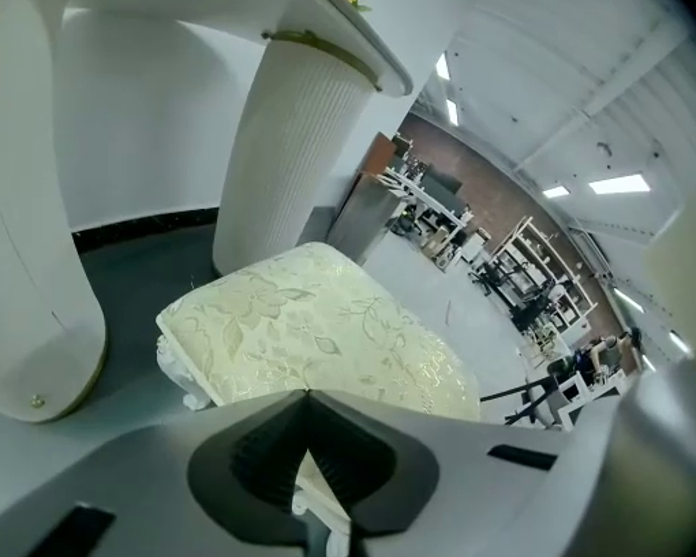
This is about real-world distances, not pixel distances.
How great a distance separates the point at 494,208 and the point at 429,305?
15.287ft

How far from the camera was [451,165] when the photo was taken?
16.972 ft

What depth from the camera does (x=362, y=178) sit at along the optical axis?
1.499 meters

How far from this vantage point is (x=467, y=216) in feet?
10.708

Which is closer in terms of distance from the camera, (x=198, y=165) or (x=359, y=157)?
(x=198, y=165)

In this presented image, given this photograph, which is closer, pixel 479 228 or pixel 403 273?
pixel 403 273

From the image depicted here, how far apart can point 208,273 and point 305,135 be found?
1.792ft

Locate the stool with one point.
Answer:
(300,326)

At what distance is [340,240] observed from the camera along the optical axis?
171.7cm

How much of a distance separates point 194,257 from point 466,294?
11.756ft

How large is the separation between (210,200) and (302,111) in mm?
595

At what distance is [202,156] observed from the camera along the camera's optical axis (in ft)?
1.811

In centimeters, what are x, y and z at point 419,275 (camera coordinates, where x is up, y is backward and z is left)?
(4.6, -258.3, -90.7)

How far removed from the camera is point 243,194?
0.466m

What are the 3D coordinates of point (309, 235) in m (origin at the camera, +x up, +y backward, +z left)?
(0.332, -1.529, 0.292)

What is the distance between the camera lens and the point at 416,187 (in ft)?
10.807

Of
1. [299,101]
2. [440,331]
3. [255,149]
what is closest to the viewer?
[299,101]

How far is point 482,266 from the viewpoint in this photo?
4.374 m
